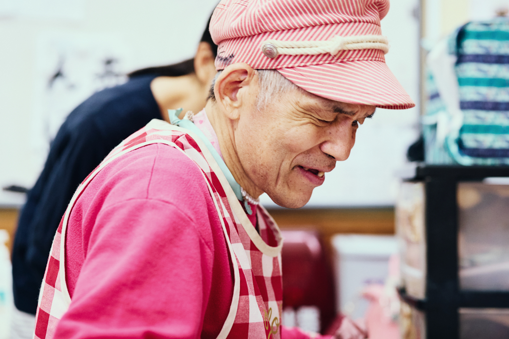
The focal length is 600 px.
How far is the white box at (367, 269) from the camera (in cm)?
240.0
